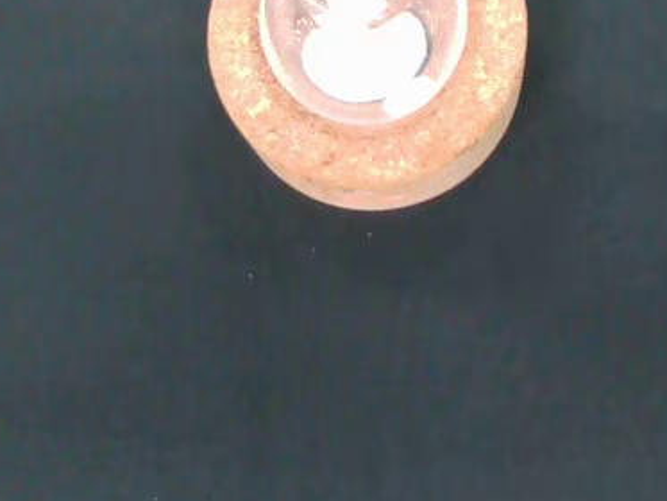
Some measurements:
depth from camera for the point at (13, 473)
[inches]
It's 11.5 inches away.
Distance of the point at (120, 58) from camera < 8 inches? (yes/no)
no
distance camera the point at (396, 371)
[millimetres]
Depth: 285 millimetres.
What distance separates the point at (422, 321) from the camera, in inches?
11.3 inches or so.
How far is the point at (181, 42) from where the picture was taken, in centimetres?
Maybe 30.8 centimetres.
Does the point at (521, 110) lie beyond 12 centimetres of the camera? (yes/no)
yes
